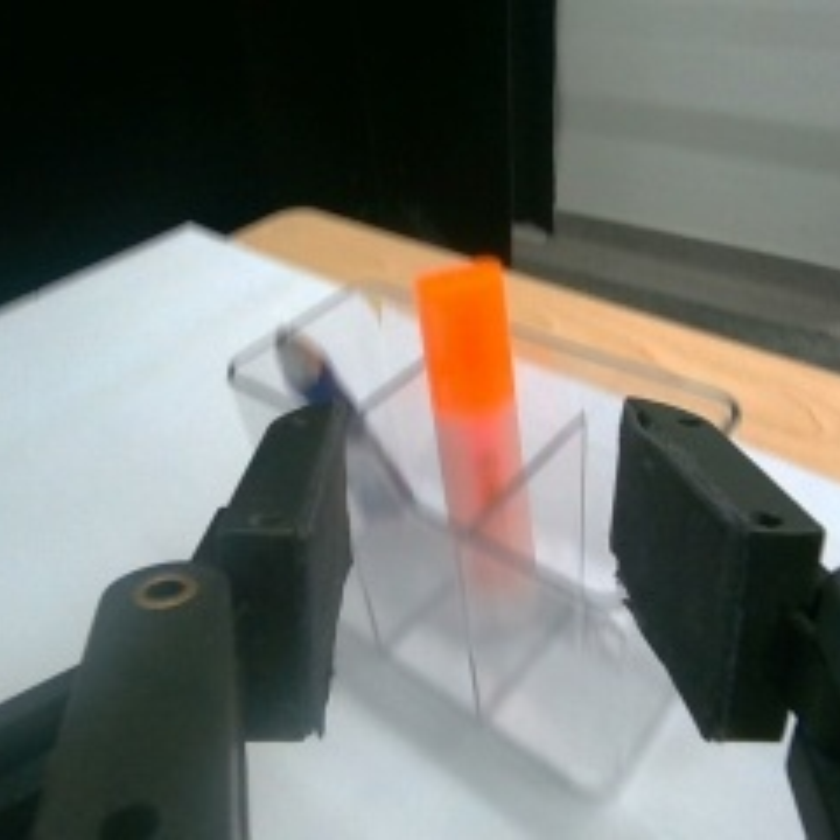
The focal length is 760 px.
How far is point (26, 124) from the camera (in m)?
1.068
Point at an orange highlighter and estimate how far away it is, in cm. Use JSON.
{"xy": [460, 292], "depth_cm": 20.0}
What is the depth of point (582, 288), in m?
1.671
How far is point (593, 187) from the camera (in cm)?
177.6
